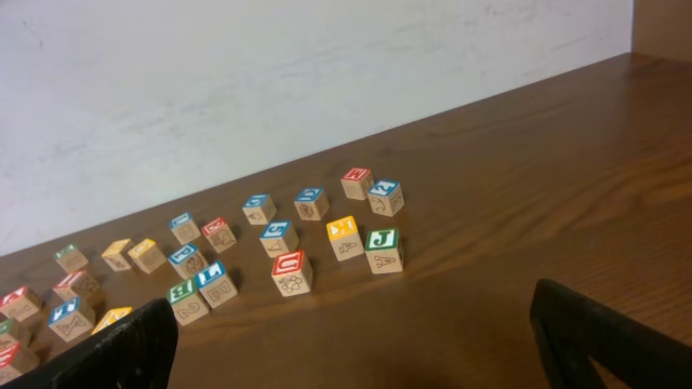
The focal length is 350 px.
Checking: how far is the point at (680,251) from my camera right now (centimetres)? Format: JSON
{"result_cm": 26.6}
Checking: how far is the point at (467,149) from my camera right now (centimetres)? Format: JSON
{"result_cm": 48.4}
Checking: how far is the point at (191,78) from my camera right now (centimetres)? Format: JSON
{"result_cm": 54.2}
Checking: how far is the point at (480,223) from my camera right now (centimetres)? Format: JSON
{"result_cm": 35.5}
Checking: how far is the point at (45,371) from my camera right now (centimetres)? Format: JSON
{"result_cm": 6.3}
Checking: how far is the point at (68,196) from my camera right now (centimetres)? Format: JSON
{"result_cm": 61.4}
